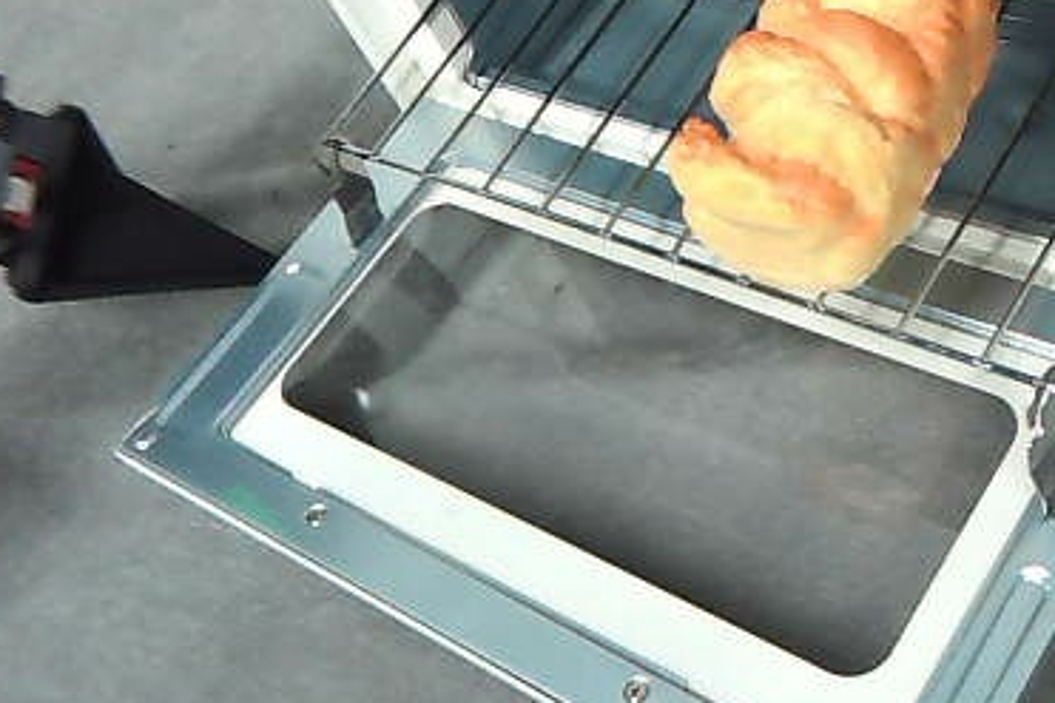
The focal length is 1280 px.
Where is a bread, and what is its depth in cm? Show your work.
Pixel: (845, 95)
Endpoints: (758, 21), (957, 142)
Apparent size = √((957 - 758)² + (142 - 21)²) = 233 px
Physical size ≈ 5.7 cm
Distance from the camera = focal length × physical size / apparent size = 1280 × 5.7 / 233 = 31.3 cm
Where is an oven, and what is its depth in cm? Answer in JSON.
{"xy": [769, 530], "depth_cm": 38.7}
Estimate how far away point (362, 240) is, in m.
0.440
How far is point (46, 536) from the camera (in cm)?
46.5
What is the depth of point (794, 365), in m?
0.415
